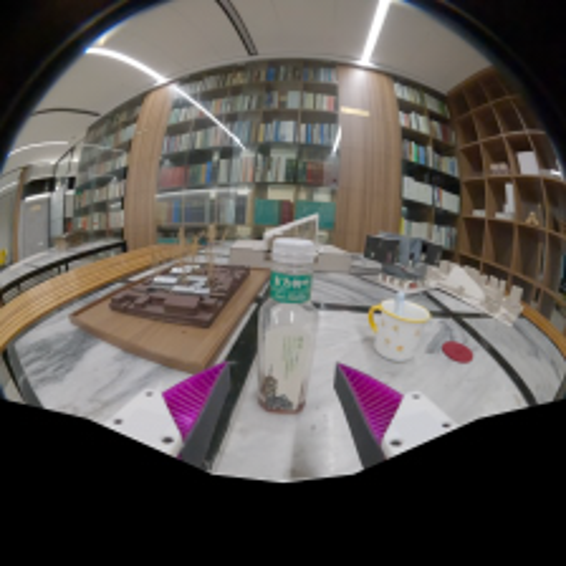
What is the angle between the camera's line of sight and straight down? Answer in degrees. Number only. 73
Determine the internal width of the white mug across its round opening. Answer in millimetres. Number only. 84
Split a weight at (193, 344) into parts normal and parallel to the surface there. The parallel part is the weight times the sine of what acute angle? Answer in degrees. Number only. 1
